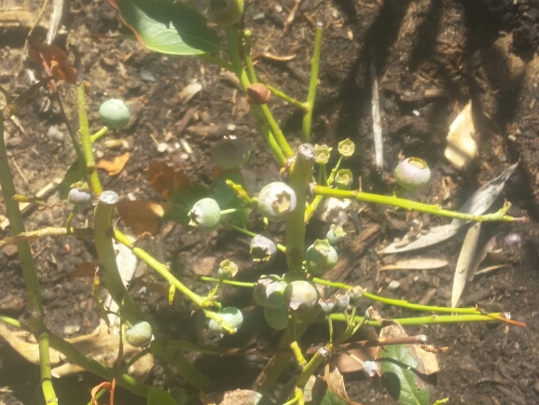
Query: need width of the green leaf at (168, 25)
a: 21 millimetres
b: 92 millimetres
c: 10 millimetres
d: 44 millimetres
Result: a
